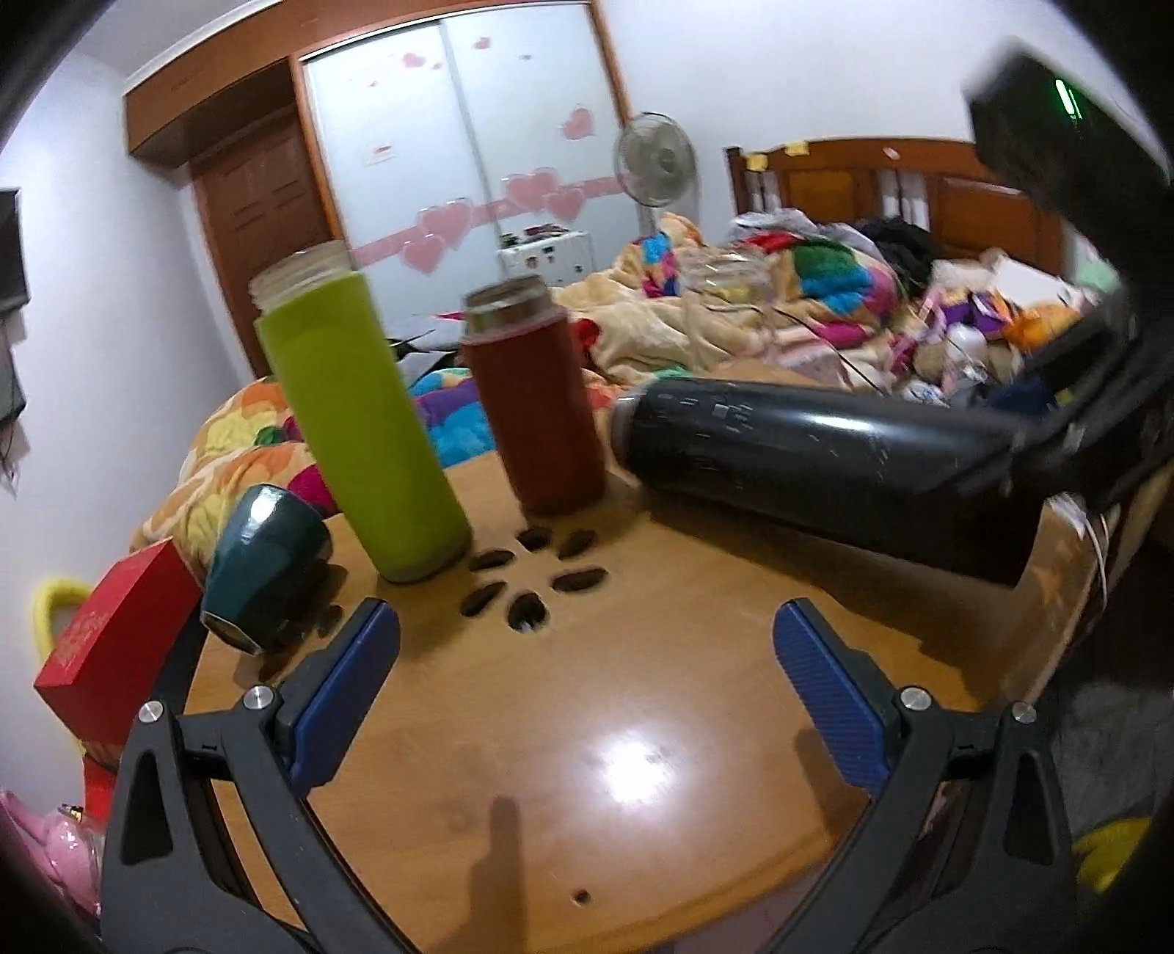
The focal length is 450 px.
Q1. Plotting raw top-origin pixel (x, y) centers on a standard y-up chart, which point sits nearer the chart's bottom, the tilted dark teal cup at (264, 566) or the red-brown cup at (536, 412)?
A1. the red-brown cup

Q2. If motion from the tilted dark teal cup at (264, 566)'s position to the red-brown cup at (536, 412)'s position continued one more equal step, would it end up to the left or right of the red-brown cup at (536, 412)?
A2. right

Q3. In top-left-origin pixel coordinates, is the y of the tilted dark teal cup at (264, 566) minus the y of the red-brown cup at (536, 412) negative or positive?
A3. positive

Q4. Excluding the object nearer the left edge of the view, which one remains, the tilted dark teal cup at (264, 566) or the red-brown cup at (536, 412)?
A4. the red-brown cup

